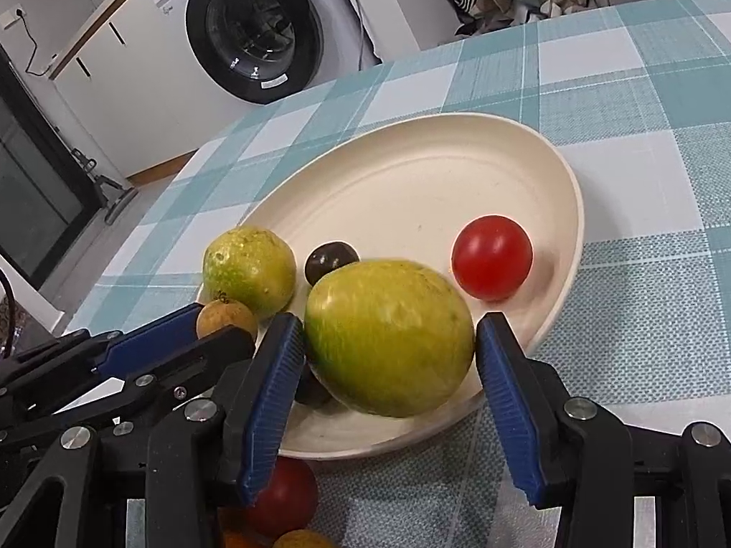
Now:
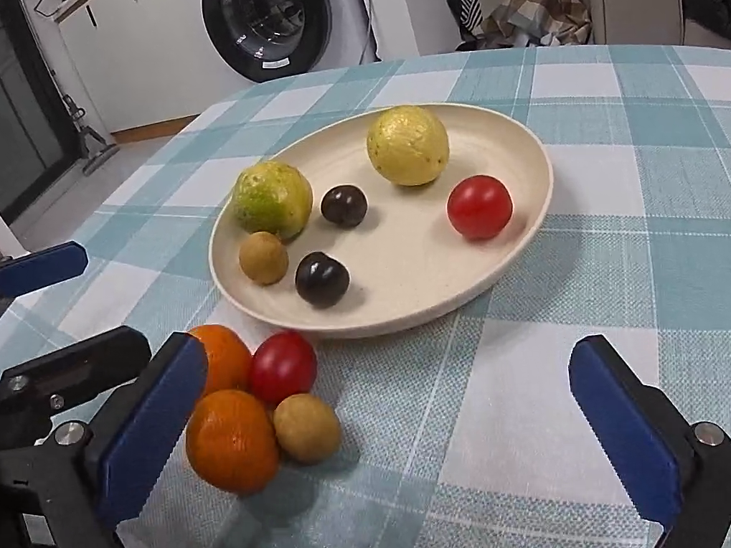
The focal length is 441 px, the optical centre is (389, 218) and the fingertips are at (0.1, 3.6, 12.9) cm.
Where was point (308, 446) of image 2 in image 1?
out of view
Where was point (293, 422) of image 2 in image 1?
out of view
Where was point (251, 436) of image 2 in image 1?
out of view
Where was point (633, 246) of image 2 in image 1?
[693, 275]
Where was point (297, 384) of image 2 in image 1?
[295, 514]
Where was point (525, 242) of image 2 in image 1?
[558, 294]
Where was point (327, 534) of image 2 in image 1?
out of view
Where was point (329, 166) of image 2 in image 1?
[317, 213]
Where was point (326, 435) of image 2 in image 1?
out of view
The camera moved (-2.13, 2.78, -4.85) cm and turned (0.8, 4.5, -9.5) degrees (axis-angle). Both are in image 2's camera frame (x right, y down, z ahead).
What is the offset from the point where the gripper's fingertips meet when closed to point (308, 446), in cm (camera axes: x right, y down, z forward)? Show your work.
Same point in image 1: out of view, so can't triangulate
Estimated depth ≈ 14.0 cm
Right of the camera ≈ -2.9 cm
Down from the camera ≈ 8.1 cm
From the fingertips = (right, down, depth) - fingertips = (-2.9, 8.1, 14.0) - (0.1, 3.6, 12.9) = (-3.0, 4.5, 1.1) cm
Between the fingers? no
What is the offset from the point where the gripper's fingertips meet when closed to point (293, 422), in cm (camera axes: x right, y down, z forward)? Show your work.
Same point in image 1: out of view, so can't triangulate
Estimated depth ≈ 14.3 cm
Right of the camera ≈ -3.4 cm
Down from the camera ≈ 7.3 cm
From the fingertips = (right, down, depth) - fingertips = (-3.4, 7.3, 14.3) - (0.1, 3.6, 12.9) = (-3.5, 3.7, 1.4) cm
Between the fingers? no
